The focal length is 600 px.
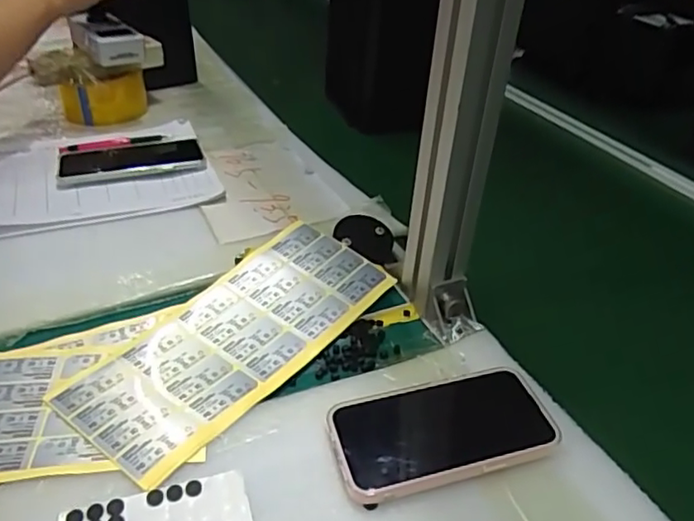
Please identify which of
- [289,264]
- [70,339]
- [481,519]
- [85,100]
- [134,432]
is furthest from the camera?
[85,100]

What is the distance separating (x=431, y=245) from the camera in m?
0.510

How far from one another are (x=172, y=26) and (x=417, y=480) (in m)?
0.957

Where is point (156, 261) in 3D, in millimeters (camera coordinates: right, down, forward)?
(-179, 1, 561)

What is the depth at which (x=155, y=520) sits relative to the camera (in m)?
0.354

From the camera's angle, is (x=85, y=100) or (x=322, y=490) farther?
(x=85, y=100)

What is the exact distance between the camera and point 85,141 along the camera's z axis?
0.754 m

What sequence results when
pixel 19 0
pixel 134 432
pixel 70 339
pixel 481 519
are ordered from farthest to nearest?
pixel 19 0 → pixel 70 339 → pixel 134 432 → pixel 481 519

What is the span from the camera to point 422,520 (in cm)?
36.4

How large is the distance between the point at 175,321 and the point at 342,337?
139 mm

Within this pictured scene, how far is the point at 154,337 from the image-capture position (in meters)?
0.481

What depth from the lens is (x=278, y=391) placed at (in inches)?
17.55

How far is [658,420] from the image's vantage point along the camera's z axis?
81.6 cm

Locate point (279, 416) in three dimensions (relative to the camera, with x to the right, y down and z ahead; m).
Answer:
(-0.047, 0.110, 0.419)

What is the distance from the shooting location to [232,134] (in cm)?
80.3

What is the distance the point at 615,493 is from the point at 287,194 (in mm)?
440

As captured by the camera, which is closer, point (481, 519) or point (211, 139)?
point (481, 519)

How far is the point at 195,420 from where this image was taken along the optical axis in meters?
0.415

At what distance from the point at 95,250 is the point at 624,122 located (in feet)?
2.825

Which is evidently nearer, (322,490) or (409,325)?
(322,490)

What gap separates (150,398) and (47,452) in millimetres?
72

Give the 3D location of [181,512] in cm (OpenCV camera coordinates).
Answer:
(-10.0, 15.2, 35.9)

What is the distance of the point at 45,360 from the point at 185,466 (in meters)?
0.159
